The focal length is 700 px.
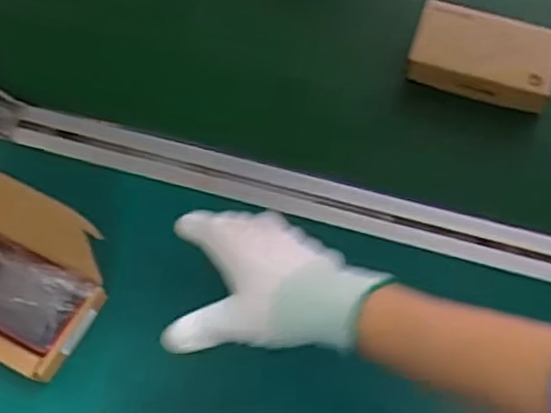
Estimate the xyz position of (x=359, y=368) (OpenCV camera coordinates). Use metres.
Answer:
(0.060, 0.115, 0.493)

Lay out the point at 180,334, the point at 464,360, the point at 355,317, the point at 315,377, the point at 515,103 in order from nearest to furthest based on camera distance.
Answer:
the point at 464,360, the point at 355,317, the point at 180,334, the point at 315,377, the point at 515,103

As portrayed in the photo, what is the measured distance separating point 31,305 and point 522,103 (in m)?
0.470

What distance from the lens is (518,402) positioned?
1.133 ft

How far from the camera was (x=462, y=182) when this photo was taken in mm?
737

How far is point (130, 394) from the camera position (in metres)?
0.549

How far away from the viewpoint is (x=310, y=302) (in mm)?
421

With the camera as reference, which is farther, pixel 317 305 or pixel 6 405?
pixel 6 405

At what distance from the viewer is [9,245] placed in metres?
0.589

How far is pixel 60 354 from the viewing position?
55.4 cm

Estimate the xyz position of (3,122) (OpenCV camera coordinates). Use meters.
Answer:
(-0.255, -0.079, 0.676)

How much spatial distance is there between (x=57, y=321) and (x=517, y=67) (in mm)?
470

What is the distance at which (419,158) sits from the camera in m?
0.746

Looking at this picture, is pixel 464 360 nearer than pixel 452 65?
Yes

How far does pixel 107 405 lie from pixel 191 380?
0.068 meters

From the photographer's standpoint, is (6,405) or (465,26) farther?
(465,26)

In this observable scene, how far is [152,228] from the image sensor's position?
583 mm

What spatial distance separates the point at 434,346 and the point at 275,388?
178mm

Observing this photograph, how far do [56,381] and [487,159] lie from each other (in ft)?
1.510

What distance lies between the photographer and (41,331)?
1.823 ft

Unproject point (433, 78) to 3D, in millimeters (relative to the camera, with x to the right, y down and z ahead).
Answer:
(154, -125, 673)

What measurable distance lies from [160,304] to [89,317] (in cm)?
5.9

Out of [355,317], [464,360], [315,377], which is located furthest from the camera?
[315,377]
